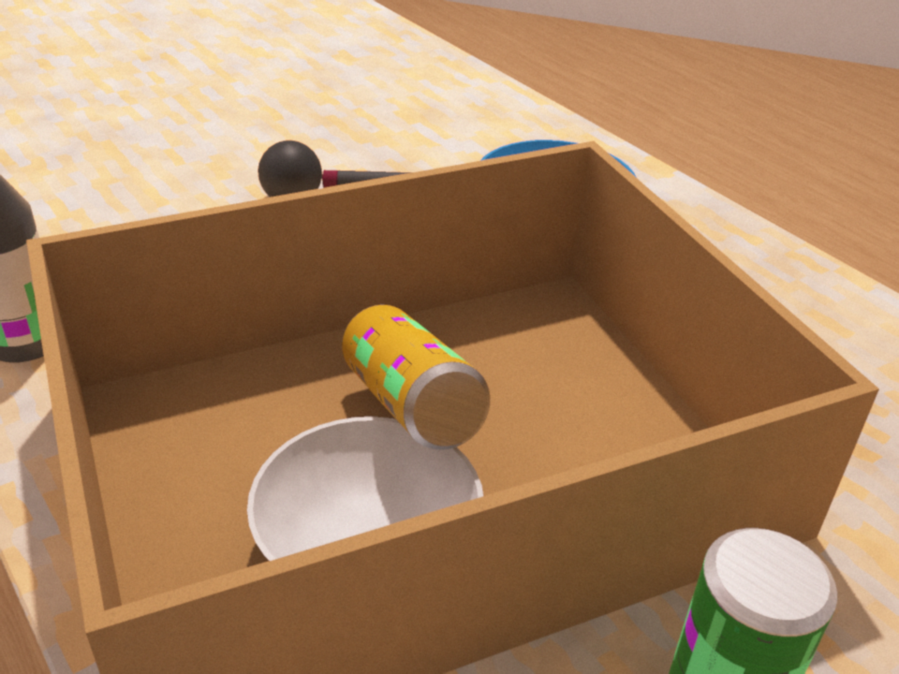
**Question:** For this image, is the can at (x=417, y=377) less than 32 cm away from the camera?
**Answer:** No.

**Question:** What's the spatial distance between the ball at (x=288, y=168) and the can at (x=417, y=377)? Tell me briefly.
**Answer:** Straight line: 35.4 cm.

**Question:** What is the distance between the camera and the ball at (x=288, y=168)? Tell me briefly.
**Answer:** Maybe 81.9 cm.

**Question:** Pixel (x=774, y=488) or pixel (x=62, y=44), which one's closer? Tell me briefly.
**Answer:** pixel (x=774, y=488)

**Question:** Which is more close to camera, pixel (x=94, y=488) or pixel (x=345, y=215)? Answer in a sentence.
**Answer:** Pixel (x=94, y=488) is the nearer one.

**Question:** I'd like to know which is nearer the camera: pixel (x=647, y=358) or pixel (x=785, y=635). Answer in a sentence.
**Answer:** The nearer one is pixel (x=785, y=635).

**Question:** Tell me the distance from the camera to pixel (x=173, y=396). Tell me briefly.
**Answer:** Estimated at 65.0 cm.

